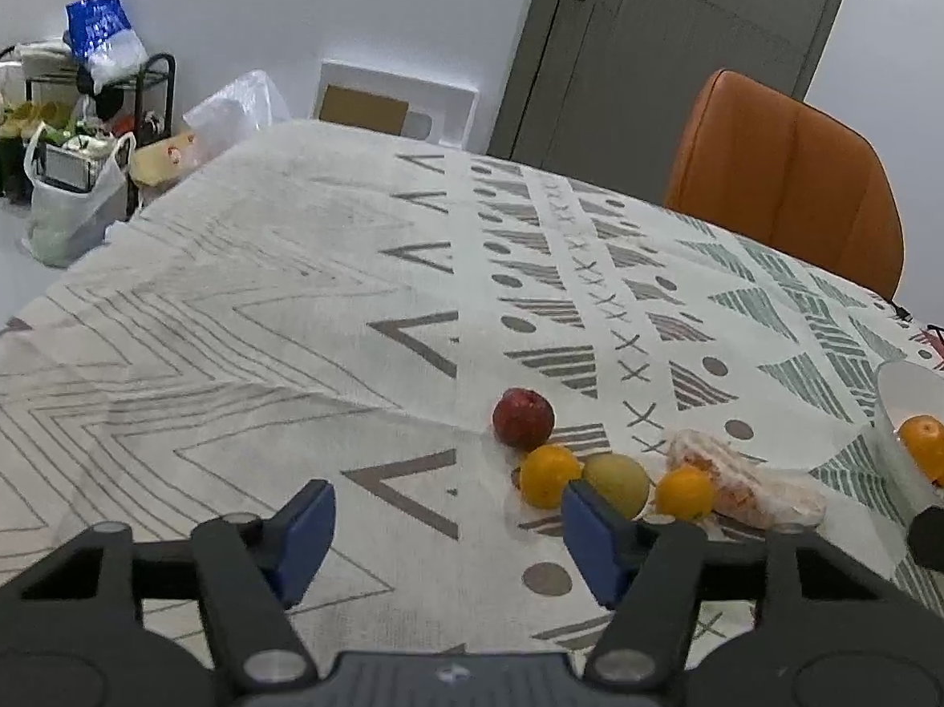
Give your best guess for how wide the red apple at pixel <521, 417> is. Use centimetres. 2.5 centimetres
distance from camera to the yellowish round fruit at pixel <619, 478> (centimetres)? 21.6 centimetres
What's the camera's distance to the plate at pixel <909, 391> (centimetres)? 33.7 centimetres
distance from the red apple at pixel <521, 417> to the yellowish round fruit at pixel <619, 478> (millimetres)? 48 millimetres
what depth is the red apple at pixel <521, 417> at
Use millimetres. 240 millimetres
